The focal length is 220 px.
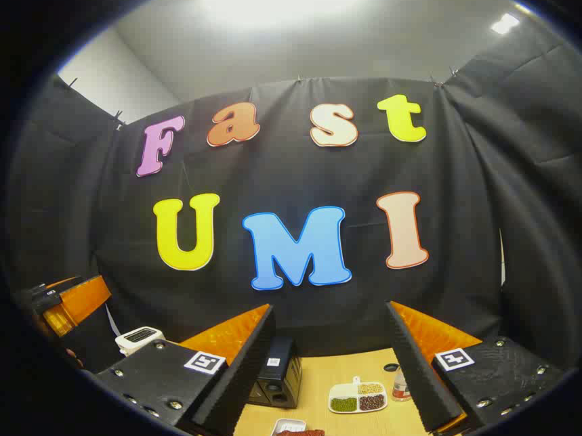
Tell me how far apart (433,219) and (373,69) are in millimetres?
1523

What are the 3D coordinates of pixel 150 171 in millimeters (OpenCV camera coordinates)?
(-659, -233, 818)

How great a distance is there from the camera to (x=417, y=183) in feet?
2.23

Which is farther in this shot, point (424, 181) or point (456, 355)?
point (424, 181)

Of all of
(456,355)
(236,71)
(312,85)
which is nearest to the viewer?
(456,355)

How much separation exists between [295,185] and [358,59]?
5.068 ft

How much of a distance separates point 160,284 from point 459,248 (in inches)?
45.70

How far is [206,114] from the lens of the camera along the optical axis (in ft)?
2.79

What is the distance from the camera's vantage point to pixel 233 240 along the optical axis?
73.3 centimetres

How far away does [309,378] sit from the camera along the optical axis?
20.09 inches

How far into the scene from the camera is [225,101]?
0.85m

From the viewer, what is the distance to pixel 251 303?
69.6cm

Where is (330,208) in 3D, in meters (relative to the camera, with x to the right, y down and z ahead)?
(0.132, -0.034, 0.708)

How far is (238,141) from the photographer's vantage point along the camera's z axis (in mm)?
790

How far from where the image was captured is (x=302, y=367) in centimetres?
58.2

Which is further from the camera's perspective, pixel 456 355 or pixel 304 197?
pixel 304 197

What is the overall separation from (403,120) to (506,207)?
22.88 inches

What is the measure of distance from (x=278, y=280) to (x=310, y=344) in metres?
0.29

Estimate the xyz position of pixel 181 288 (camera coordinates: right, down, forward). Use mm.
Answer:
(-433, 302, 723)

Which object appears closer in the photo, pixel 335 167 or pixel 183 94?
pixel 335 167

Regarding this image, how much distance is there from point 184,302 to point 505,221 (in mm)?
1230

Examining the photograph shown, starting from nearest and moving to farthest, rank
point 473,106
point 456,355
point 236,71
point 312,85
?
1. point 456,355
2. point 473,106
3. point 312,85
4. point 236,71

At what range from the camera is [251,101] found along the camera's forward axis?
2.737 ft
